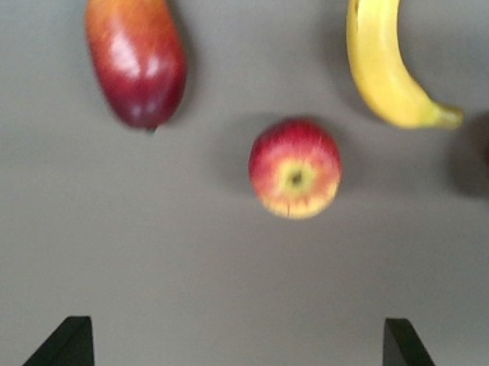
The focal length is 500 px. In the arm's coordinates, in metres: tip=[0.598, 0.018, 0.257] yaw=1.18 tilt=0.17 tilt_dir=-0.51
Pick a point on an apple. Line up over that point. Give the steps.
Apple: at (294, 168)
Spot straight below the gripper: (260, 174)
Offset right in the image ≈ 0.024 m
Offset up in the image ≈ 0.005 m
Image right, in the arm's axes = (cos(yaw), sin(yaw)) = (cos(1.18), sin(1.18)) = (0.381, 0.925)
Image up, in the arm's axes = (-sin(yaw), cos(yaw)) = (-0.925, 0.381)
Move = offset right × image right + offset up × image up = 0.024 × (0.381, 0.925) + 0.005 × (-0.925, 0.381) = (0.005, 0.024) m
Target = tip + move = (0.598, 0.018) + (0.005, 0.024) = (0.603, 0.042) m
Length of the move = √(0.005² + 0.024²) = 0.025 m
Already lined up (within 0.02 m)? 0.025 ≥ 0.02, so no
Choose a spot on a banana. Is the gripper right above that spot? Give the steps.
Banana: at (385, 6)
Spot straight below the gripper: (260, 174)
Offset right in the image ≈ 0.089 m
Offset up in the image ≈ 0.115 m
Image right, in the arm's axes = (cos(yaw), sin(yaw)) = (cos(1.18), sin(1.18)) = (0.381, 0.925)
Image up, in the arm's axes = (-sin(yaw), cos(yaw)) = (-0.925, 0.381)
Move = offset right × image right + offset up × image up = 0.089 × (0.381, 0.925) + 0.115 × (-0.925, 0.381) = (-0.072, 0.126) m
Target = tip + move = (0.598, 0.018) + (-0.072, 0.126) = (0.526, 0.144) m
Length of the move = √((-0.072)² + 0.126²) = 0.145 m
Lined up (within 0.02 m)? 0.145 ≥ 0.02, so no
